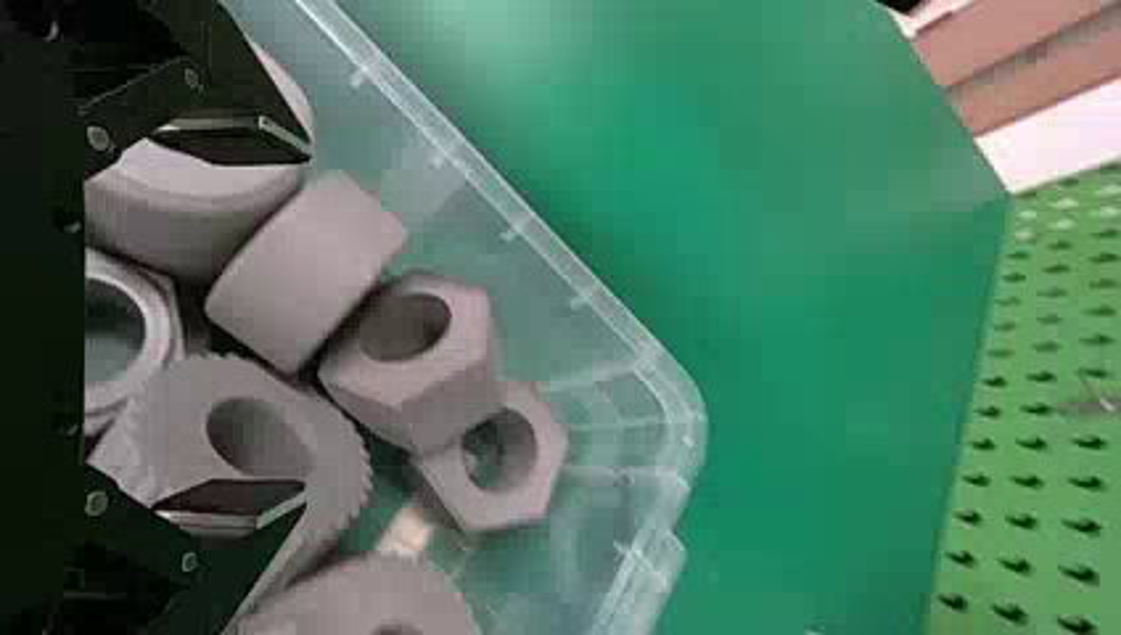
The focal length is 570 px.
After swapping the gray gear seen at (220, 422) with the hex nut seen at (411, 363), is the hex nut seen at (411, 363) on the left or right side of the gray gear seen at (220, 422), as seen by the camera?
left
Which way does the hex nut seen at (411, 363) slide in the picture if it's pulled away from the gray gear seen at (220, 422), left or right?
right
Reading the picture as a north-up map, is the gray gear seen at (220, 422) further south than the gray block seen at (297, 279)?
yes
